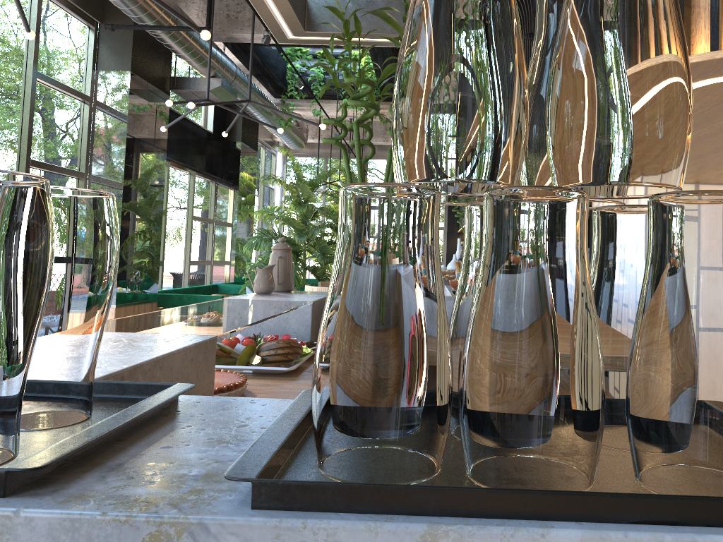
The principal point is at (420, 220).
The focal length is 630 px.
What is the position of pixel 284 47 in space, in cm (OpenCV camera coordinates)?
(-240, -304, 1100)

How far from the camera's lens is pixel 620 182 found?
0.42 metres

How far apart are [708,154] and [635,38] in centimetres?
357

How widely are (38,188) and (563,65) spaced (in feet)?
1.28

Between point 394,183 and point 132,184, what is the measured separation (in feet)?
23.4

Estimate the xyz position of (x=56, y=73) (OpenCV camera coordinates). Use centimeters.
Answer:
(-357, -144, 612)

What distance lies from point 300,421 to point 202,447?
0.08 meters

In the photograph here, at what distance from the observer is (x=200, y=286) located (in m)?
9.68

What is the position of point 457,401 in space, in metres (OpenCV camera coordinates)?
(0.03, 0.15, 0.54)

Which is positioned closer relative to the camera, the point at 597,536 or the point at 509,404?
the point at 597,536

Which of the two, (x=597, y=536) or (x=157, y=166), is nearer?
(x=597, y=536)

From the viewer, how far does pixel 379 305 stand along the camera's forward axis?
1.41 ft

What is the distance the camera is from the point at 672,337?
1.38 ft

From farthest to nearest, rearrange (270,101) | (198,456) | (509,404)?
(270,101)
(198,456)
(509,404)

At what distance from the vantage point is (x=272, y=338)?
1802 millimetres

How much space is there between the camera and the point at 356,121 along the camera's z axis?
2.30 m

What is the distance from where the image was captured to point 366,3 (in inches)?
106

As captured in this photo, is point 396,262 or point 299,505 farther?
point 396,262

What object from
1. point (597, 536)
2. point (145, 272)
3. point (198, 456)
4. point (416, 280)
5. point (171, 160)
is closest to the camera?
point (597, 536)

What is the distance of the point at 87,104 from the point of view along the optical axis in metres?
6.64

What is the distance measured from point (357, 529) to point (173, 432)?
25 centimetres

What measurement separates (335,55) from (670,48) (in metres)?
11.0

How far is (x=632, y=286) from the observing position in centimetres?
53
